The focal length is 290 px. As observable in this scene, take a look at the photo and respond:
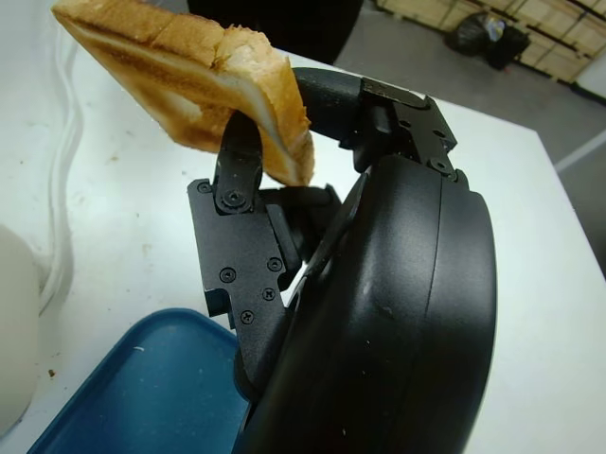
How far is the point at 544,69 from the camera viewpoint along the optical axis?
2.622 metres

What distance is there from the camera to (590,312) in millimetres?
327

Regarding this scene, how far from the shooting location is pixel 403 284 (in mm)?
56

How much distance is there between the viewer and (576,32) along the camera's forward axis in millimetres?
2296

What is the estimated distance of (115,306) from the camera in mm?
206

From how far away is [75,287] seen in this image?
204 mm

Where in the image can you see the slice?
(184, 82)

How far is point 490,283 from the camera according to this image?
60mm

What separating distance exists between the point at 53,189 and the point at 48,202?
13 mm

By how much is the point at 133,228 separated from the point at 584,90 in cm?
406.6

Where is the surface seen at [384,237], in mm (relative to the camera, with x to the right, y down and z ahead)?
(19, 3, 61)

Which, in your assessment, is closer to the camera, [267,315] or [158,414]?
[267,315]

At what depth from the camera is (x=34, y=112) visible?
0.854 ft

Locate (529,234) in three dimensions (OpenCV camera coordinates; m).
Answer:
(0.302, 0.014, 0.365)

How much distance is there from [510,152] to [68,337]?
584mm

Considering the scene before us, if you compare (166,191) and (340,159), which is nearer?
(166,191)

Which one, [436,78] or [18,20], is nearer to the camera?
[18,20]

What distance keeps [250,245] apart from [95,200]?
0.225 m
